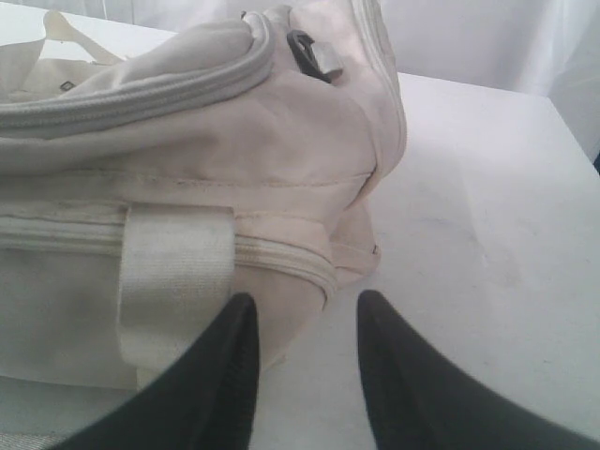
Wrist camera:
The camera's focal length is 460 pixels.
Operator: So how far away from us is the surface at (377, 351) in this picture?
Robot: 3.7 in
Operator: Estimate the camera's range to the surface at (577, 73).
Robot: 26.8 in
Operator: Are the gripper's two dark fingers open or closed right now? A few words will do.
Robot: Open, with a gap between them
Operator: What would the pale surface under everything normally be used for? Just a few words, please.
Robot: Setting things on, like a tabletop
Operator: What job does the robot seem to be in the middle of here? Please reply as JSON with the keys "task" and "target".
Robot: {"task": "reaching toward or handling a soft item on a table", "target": "pale pinkish-beige fabric item, possibly a bag"}
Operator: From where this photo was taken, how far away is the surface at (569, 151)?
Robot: 21.9 in
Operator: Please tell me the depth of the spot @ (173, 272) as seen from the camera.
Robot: 6.8 in
